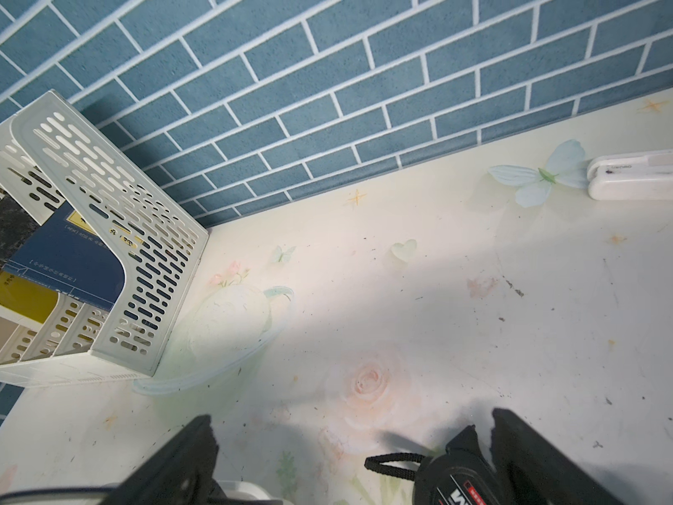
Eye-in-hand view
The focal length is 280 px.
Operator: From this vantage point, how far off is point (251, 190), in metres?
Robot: 0.55 metres
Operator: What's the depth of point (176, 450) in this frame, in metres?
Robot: 0.08 metres
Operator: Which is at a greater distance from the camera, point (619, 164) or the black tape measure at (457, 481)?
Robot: point (619, 164)
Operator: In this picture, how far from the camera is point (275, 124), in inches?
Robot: 18 inches
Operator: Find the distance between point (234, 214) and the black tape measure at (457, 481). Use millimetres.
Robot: 555 millimetres
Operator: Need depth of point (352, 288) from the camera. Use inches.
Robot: 14 inches
